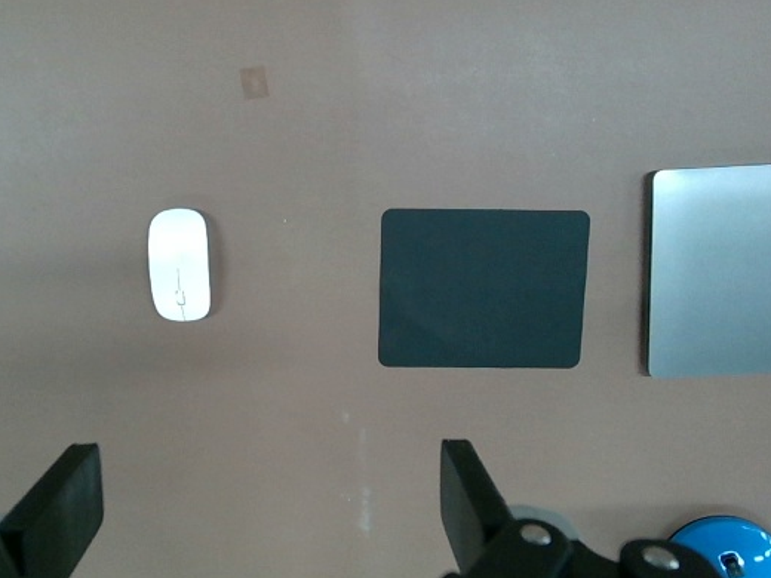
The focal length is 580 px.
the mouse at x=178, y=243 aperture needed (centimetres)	6
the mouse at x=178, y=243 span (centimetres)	11
